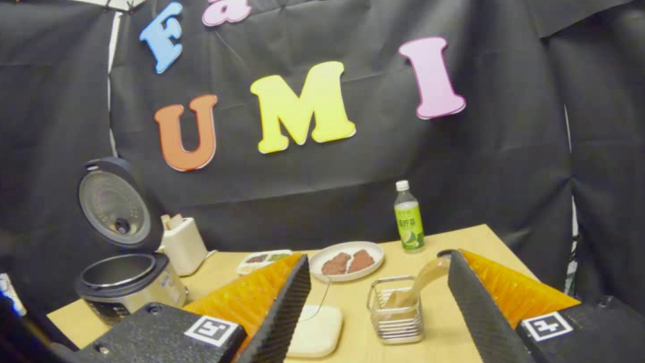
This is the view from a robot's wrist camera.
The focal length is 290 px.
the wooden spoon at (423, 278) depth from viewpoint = 31.7 cm
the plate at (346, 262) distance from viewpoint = 70.0 cm
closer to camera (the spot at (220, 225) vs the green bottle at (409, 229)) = the green bottle at (409, 229)
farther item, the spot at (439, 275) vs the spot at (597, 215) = the spot at (597, 215)
